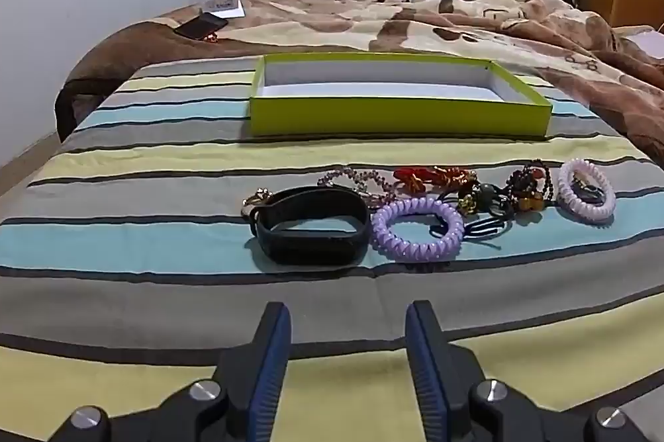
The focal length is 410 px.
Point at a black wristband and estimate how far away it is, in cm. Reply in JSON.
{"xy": [309, 247], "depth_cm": 20.7}
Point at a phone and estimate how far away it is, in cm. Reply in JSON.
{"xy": [206, 23], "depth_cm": 93.4}
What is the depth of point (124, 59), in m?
0.750
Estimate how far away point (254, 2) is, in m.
1.129
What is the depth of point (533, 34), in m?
1.078
